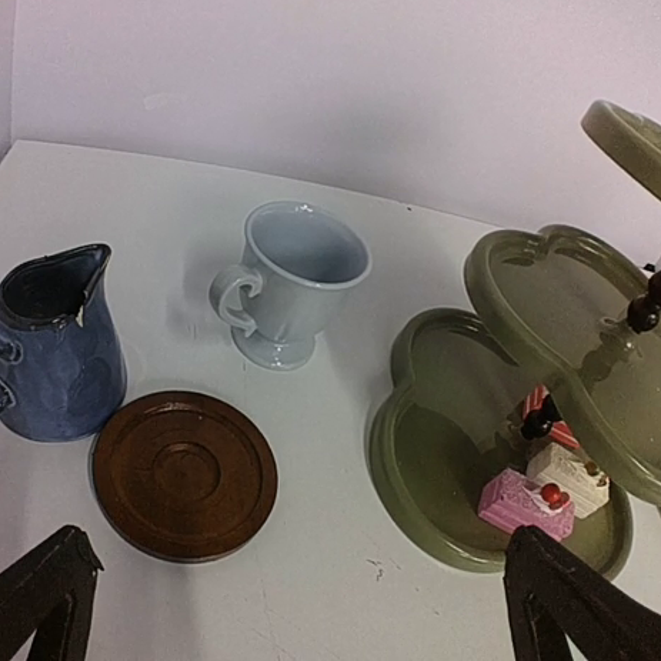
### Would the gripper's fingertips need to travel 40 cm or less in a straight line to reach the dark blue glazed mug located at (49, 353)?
Yes

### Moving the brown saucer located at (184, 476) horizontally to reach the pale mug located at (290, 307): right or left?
Right

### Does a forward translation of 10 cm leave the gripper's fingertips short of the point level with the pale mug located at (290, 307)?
Yes

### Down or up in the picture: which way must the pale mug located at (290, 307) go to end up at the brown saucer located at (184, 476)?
Down

